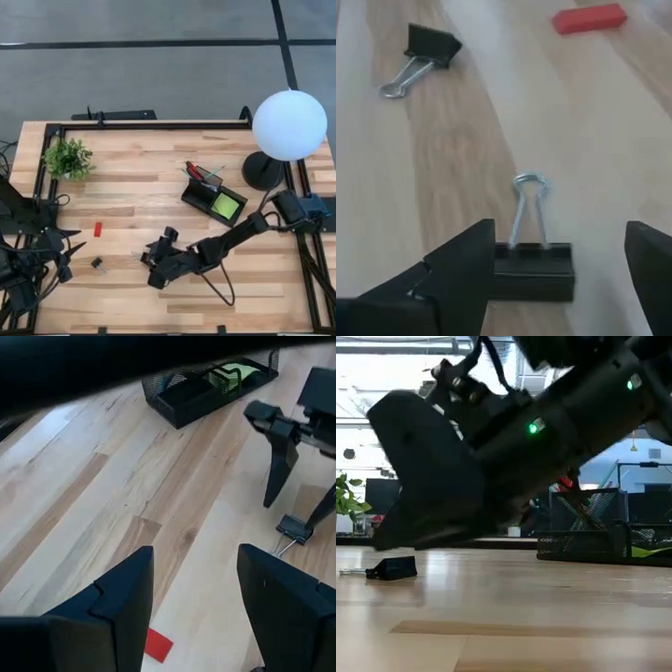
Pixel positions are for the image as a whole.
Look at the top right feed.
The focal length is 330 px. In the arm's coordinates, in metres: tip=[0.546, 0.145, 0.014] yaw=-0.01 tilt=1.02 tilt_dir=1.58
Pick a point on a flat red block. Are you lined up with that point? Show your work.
Flat red block: pixel (588, 19)
Going straight down, the gripper lands at: (559, 256)
Gap right in the image ≈ 0.029 m
Gap up in the image ≈ 0.175 m
Image right, in the arm's axes = (cos(yaw), sin(yaw)) = (cos(-0.01), sin(-0.01)) = (1.000, -0.010)
Image up, in the arm's axes = (-sin(yaw), cos(yaw)) = (0.010, 1.000)
Move = gap right * image right + gap up * image up = 0.029 * (1.000, -0.010) + 0.175 * (0.010, 1.000) = (0.031, 0.175) m
Goal = tip + move = (0.546, 0.145) + (0.031, 0.175) = (0.577, 0.320) m
Distance to move = sqrt(0.031^2 + 0.175^2) = 0.178 m
Lined up (within 0.02 m)? 0.178 >= 0.02, so no
